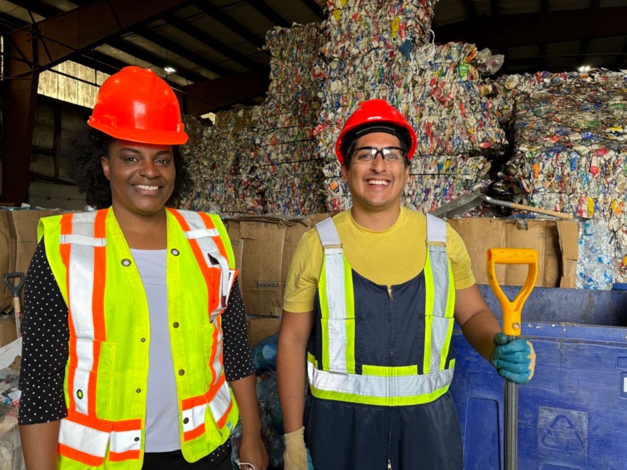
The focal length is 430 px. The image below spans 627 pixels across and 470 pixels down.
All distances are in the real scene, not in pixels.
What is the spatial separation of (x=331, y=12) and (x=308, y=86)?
4.07ft

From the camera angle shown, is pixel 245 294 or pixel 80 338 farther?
pixel 245 294

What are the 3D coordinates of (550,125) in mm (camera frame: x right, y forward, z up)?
(2123, 3875, 981)

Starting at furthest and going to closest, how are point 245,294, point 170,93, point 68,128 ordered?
point 68,128 → point 245,294 → point 170,93

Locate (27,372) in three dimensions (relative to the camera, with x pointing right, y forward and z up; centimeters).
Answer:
(-74, 112, -36)

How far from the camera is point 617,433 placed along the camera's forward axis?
153cm

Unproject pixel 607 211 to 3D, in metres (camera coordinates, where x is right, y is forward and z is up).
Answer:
(2.38, 3.51, 0.19)

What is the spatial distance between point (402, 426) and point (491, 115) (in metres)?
3.12

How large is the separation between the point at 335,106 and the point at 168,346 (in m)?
3.22

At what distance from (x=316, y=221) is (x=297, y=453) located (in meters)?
1.96

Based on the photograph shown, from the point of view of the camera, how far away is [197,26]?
8.98m

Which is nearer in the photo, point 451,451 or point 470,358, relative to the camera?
point 451,451

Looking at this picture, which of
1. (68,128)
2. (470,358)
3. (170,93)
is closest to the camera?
(170,93)

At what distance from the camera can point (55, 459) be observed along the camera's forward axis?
1.14 metres

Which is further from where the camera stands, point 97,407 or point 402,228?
point 402,228

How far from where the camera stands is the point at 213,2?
780cm

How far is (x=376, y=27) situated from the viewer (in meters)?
3.84

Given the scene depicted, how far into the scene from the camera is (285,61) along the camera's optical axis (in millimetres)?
5335

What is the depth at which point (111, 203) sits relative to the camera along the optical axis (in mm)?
1611

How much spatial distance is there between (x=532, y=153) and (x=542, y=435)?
2.68m

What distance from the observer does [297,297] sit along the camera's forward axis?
1.56 meters

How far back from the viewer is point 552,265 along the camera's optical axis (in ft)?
9.94

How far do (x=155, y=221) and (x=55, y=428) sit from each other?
24.9 inches
